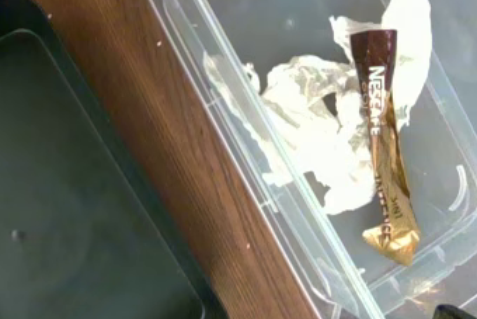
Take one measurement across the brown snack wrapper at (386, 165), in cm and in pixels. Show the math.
Physical size ≈ 17.0 cm
Edges: (378, 29), (393, 259)
Size in the image = √((393 − 378)² + (259 − 29)²) = 230 px
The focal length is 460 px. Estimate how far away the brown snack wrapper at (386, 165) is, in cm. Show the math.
Distance from the camera = focal length × physical size ÷ size in the image = 460 × 17.0 ÷ 230 = 34.0 cm
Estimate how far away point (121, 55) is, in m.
0.336
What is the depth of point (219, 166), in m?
0.345
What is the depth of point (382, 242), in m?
0.346
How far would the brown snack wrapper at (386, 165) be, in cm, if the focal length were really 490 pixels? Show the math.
Distance from the camera = focal length × physical size ÷ size in the image = 490 × 17.0 ÷ 230 = 36.2 cm
